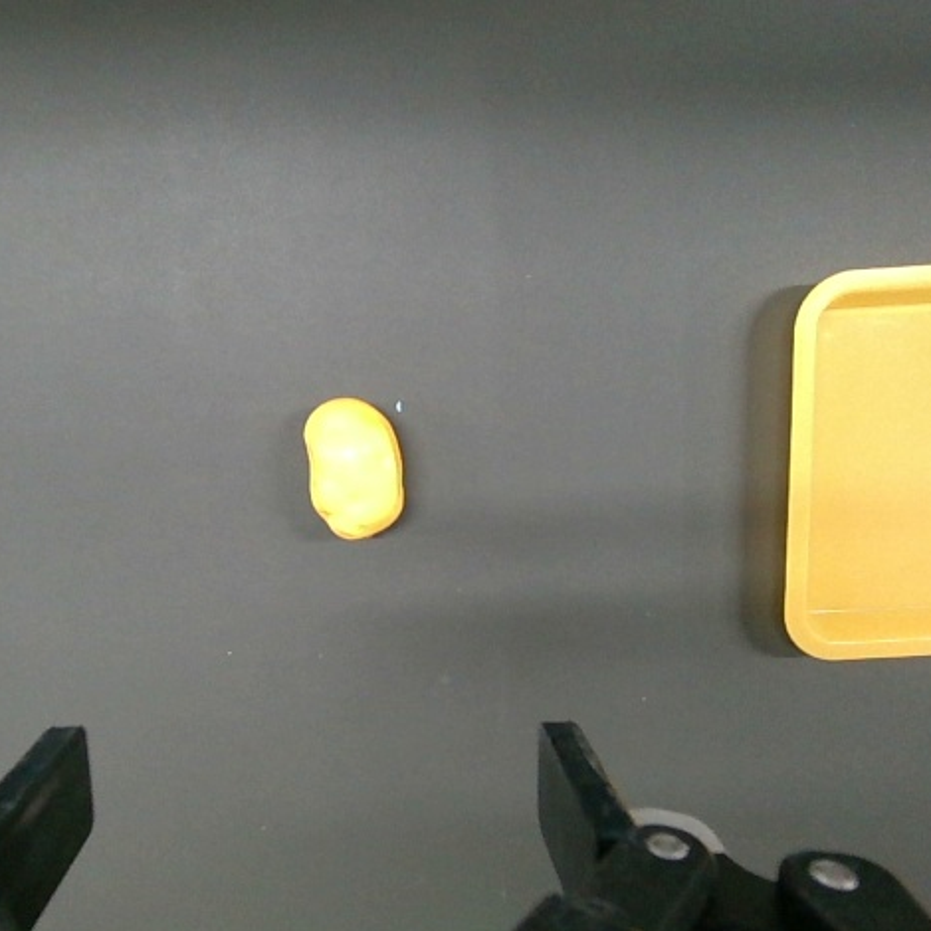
Q: How broad is the potato?
A: 61 millimeters wide.
Q: Longest visible extent of the potato?
A: 96 millimeters or so.
Q: The tray — depth?
A: Close to 530 millimeters.
Q: How far is the tray at (x=894, y=458) to the potato at (x=353, y=466)?
A: 378 millimeters or so.
Q: Report the depth value at the potato.
A: Somewhere near 494 millimeters.
